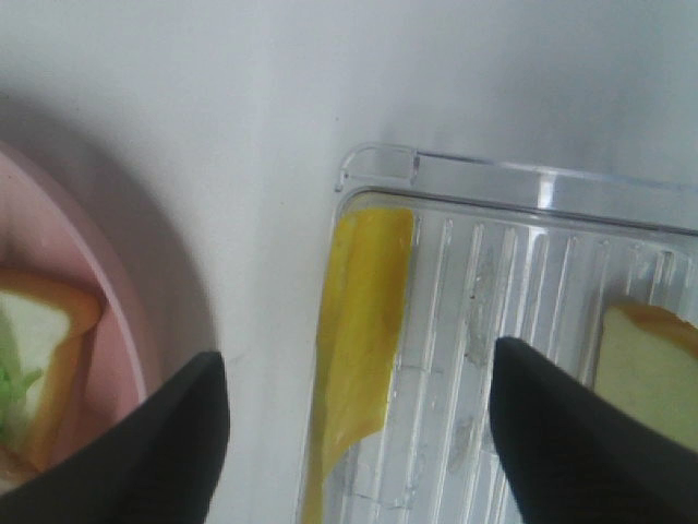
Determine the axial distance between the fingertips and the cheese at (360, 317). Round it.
6cm.
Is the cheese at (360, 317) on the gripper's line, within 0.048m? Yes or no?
Yes.
